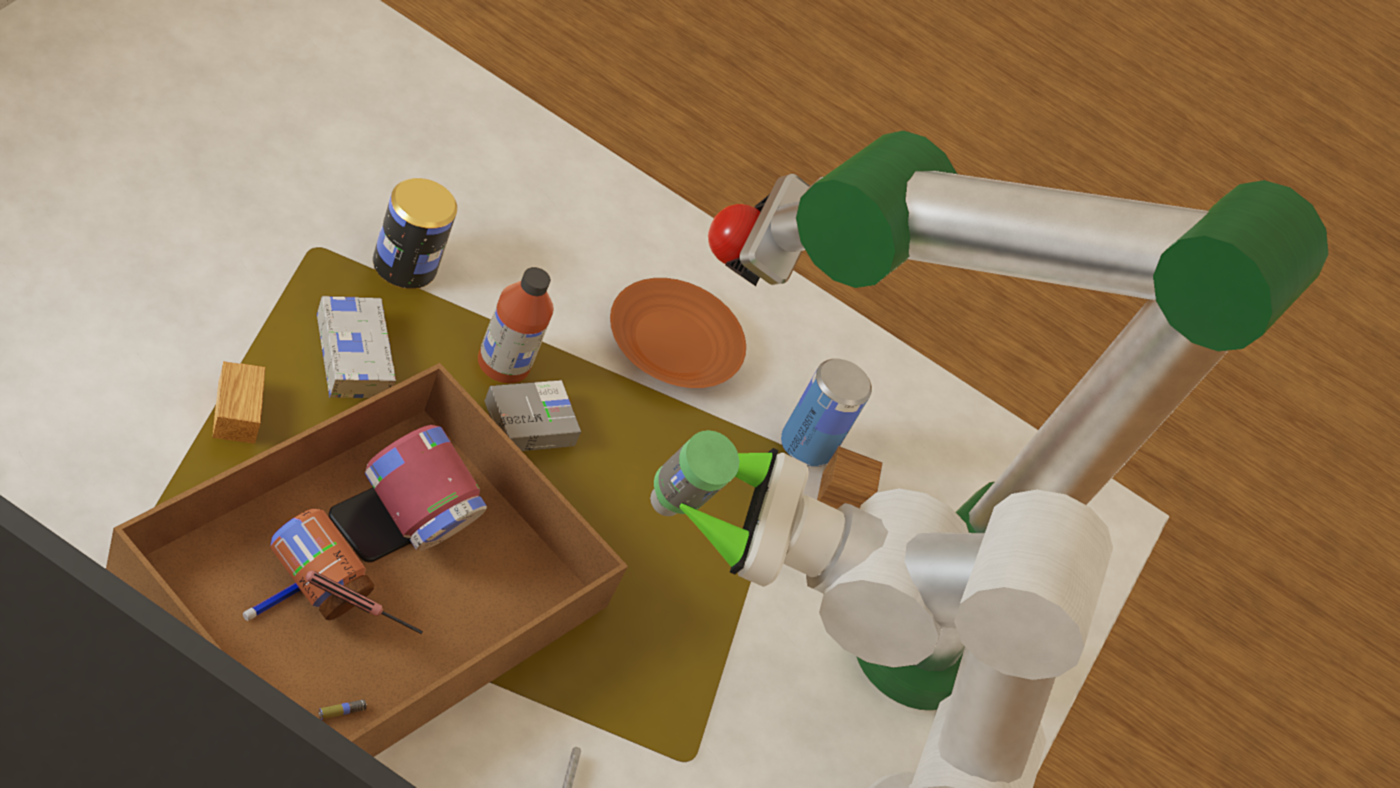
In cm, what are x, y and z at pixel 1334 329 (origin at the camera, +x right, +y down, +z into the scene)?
(124.0, -12.6, 403.0)

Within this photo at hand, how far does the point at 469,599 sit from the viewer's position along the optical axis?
2.07 m

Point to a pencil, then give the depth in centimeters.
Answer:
(271, 602), 198.5 centimeters

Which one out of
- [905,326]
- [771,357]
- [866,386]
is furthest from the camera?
[905,326]

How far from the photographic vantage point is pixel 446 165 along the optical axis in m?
2.45

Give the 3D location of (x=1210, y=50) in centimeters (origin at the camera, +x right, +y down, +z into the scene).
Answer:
(111.6, -75.1, 450.7)

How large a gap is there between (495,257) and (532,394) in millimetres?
225

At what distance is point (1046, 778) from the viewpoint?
3.12 metres

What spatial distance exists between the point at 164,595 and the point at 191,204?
0.57 metres

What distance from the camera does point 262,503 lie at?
2.06m

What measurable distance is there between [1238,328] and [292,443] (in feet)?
3.01

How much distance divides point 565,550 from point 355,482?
226 millimetres

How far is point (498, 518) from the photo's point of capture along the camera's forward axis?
214.6cm

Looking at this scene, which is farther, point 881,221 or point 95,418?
point 95,418

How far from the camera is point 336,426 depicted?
2.08m

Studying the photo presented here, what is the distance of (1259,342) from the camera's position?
393.1cm

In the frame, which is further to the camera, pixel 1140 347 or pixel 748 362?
pixel 748 362

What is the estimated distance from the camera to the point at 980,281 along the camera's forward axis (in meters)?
3.79

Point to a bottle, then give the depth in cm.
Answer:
[695, 473], 175.6 cm
